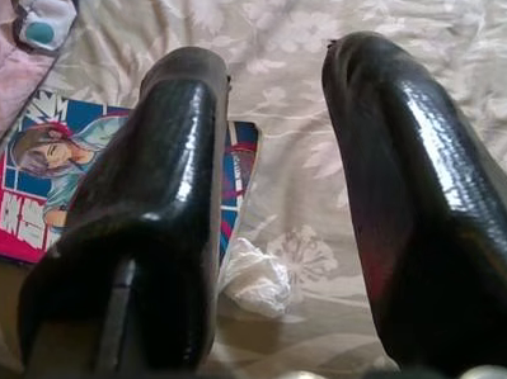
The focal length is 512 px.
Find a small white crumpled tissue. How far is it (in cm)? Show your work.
Pixel: (252, 279)
Edge pixels: (240, 305), (270, 255)
Apparent size = sqrt((270 - 240)**2 + (305 - 255)**2) = 58 px
True size ~ 4.0 cm
Depth = focal length * true size / apparent size = 512 * 4.0 / 58 = 35.3 cm
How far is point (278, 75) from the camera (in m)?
0.488
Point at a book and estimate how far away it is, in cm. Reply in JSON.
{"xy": [43, 180], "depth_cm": 41.5}
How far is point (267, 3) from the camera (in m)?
0.555
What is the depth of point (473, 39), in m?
0.505
